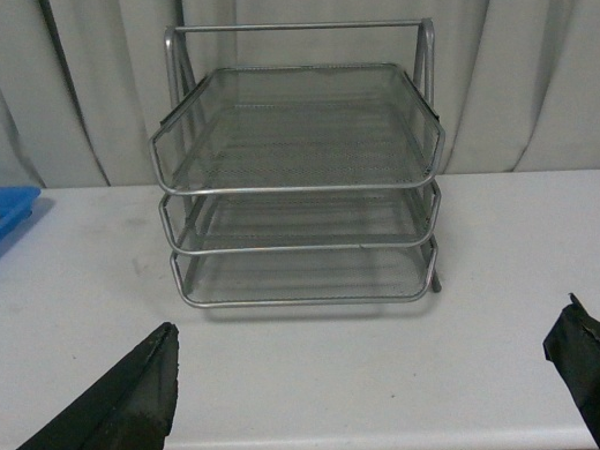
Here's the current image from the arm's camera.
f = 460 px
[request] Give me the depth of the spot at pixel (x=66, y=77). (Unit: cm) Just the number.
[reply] 67.5
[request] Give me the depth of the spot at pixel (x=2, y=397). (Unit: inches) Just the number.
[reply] 16.4
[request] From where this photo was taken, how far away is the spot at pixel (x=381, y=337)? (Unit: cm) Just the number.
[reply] 45.7
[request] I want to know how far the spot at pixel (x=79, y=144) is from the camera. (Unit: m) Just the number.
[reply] 0.718
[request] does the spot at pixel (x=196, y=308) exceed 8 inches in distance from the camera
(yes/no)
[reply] Yes.
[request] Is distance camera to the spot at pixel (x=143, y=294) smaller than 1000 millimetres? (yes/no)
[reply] Yes.
